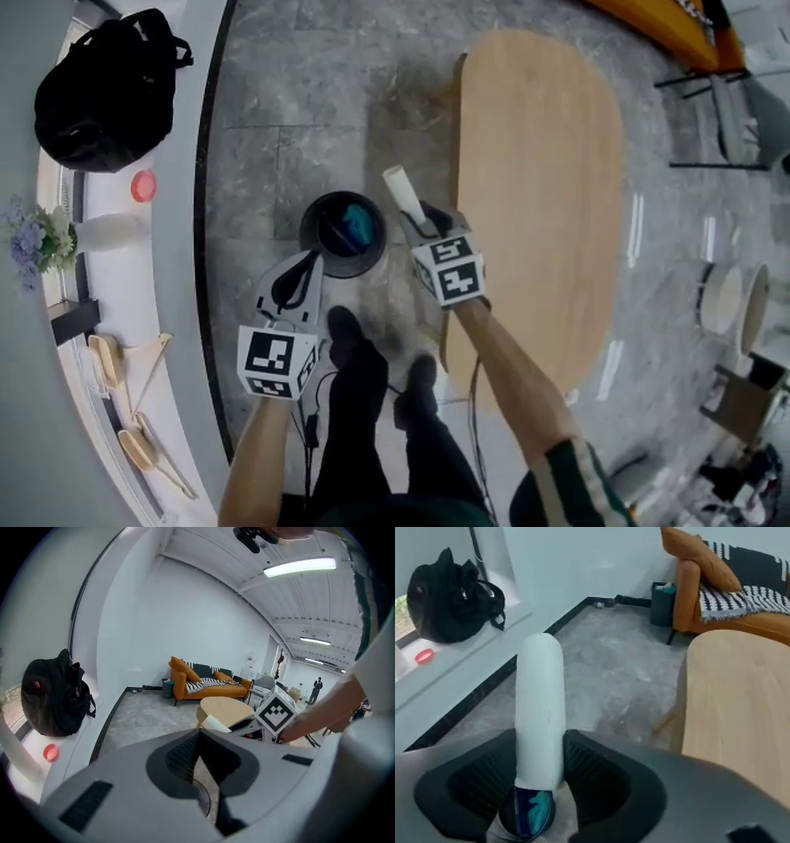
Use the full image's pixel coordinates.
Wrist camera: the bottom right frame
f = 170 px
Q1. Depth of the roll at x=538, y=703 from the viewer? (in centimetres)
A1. Roughly 10.5 centimetres from the viewpoint.

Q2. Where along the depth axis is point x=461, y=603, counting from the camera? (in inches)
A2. Maybe 17.2 inches.

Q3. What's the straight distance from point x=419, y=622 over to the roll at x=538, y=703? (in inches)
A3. Approximately 28.3 inches.

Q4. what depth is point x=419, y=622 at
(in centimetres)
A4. Maybe 40.2 centimetres.

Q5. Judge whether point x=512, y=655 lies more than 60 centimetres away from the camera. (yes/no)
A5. yes

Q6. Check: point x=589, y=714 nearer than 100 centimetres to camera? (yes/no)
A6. yes

